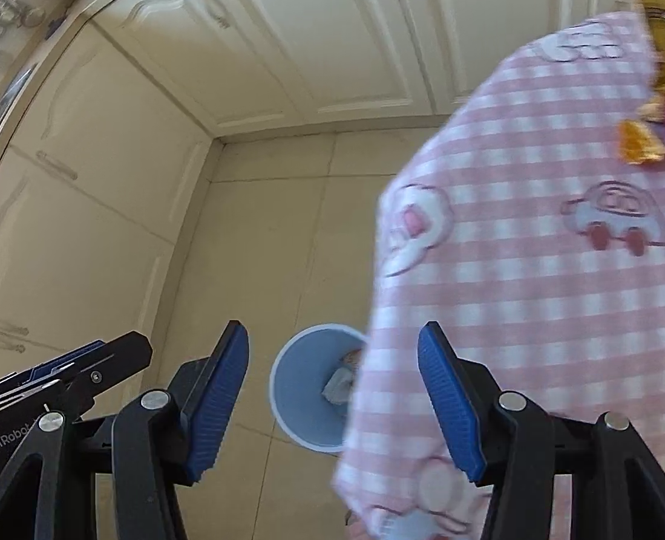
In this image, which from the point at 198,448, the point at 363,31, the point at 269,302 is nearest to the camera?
the point at 198,448

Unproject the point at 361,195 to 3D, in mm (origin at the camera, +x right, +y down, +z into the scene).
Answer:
(85, -218, 1069)

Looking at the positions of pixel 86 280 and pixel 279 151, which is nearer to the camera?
pixel 86 280

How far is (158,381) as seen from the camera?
114.8 cm

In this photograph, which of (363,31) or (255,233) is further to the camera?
(255,233)

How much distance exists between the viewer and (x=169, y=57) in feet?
2.857

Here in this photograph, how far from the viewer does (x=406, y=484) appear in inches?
6.94

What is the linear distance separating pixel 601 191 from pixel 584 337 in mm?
89

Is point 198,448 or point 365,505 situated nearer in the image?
point 198,448

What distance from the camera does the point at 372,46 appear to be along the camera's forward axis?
0.760 m

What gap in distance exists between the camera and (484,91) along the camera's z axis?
0.230 meters

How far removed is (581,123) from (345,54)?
2.491 feet

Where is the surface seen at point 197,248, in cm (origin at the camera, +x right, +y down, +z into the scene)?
(-47.5, -6.9, 125.5)

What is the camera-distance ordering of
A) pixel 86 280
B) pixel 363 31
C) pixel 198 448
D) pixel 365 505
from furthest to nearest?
pixel 86 280 > pixel 363 31 > pixel 365 505 > pixel 198 448

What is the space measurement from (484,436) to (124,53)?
3.983 feet

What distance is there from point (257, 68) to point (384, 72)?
1.141 ft

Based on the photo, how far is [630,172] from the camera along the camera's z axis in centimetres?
17.3

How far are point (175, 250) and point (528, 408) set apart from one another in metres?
1.253

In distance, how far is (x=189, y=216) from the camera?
1.226 metres

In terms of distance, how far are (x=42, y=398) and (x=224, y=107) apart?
3.927 ft

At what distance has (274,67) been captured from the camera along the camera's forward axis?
2.904ft

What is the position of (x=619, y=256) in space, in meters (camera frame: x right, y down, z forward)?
(0.163, -0.003, 0.166)

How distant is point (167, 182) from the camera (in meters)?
1.114
